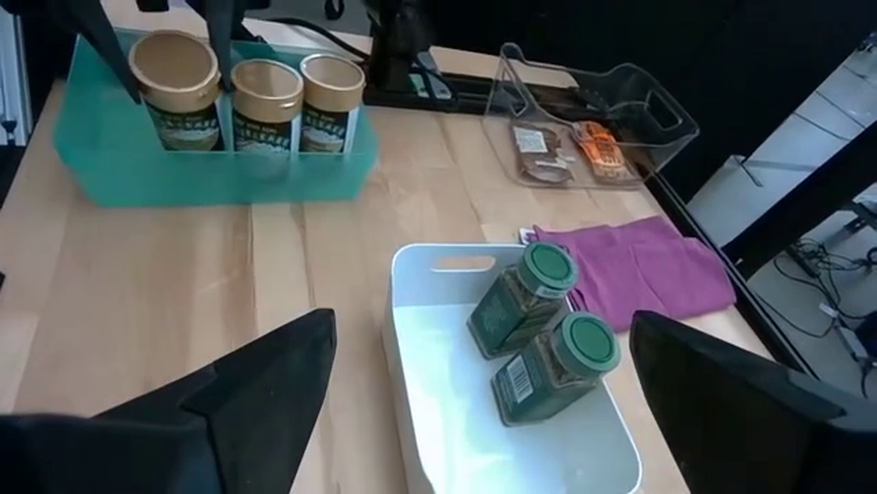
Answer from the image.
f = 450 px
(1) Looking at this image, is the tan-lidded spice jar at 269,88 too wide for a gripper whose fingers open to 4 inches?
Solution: No
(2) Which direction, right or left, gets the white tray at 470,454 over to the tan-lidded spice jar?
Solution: left
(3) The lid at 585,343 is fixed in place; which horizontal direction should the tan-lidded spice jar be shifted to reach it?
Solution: right
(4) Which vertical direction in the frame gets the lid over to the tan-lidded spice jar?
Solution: up
